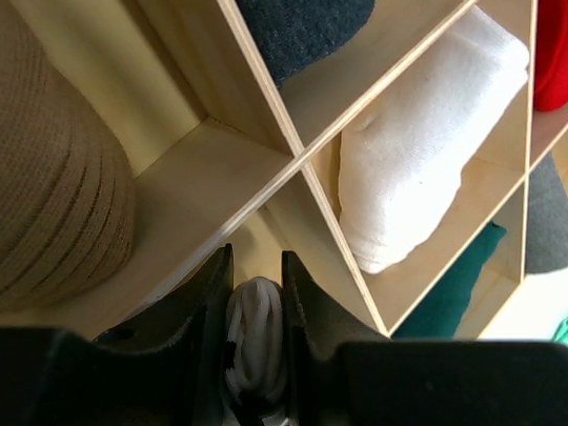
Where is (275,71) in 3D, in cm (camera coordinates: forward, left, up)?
(10.1, 0.2, 3.5)

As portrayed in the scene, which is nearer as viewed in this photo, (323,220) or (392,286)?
(323,220)

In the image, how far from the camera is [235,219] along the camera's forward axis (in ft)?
0.326

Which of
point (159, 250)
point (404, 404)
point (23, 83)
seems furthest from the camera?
point (159, 250)

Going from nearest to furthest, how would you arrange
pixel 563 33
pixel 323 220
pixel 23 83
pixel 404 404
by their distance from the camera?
pixel 404 404, pixel 23 83, pixel 323 220, pixel 563 33

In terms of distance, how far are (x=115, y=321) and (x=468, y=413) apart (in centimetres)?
8.1

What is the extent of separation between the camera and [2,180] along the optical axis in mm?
64

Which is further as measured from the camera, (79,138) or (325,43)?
(325,43)

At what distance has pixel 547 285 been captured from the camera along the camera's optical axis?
1.794ft

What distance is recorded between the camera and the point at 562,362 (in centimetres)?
3.5

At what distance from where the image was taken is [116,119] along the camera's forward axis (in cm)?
11.6

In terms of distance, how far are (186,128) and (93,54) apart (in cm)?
3.5

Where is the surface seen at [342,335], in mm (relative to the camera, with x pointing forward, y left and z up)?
(77, -11, -23)

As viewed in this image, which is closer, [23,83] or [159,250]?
[23,83]

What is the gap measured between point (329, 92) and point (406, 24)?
1.35 inches

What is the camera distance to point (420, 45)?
0.116 m

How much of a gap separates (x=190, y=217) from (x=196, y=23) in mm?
45

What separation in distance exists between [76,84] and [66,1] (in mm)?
20

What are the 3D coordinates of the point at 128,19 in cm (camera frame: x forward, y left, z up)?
(10.7, 4.1, 5.1)

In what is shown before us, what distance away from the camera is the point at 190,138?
0.421 feet

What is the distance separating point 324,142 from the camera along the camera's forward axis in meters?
0.107

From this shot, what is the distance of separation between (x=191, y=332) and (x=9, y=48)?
0.056m

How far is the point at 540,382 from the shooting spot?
3.4cm
